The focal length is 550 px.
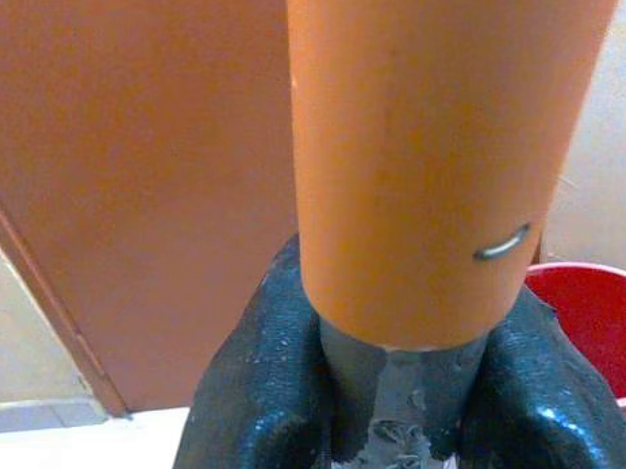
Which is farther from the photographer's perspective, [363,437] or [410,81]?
[363,437]

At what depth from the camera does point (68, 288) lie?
914 millimetres

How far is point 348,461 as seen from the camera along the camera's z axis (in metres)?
0.076

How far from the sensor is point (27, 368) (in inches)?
40.51

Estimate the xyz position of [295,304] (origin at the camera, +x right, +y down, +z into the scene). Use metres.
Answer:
(-0.002, 0.009, 0.069)

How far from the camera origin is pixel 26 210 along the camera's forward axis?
2.764 ft

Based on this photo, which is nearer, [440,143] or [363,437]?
[440,143]

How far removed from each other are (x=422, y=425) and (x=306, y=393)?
0.017 metres

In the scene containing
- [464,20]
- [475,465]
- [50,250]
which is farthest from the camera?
[50,250]

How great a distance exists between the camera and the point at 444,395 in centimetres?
6.4

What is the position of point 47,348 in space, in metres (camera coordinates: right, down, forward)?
(-0.473, 0.204, 0.998)

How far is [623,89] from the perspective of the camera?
2.263 ft

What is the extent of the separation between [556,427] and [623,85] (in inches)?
30.19

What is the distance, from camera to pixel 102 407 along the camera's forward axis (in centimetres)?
106.8

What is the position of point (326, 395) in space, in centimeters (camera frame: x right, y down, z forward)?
(0.2, 1.9, 6.6)

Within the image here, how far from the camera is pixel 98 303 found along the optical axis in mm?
927

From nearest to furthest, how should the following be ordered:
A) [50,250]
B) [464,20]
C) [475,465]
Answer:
1. [464,20]
2. [475,465]
3. [50,250]

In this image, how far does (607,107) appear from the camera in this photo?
70.4cm

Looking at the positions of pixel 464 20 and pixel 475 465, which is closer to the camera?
pixel 464 20

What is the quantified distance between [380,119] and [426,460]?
49 mm

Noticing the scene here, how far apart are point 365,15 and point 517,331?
42 mm
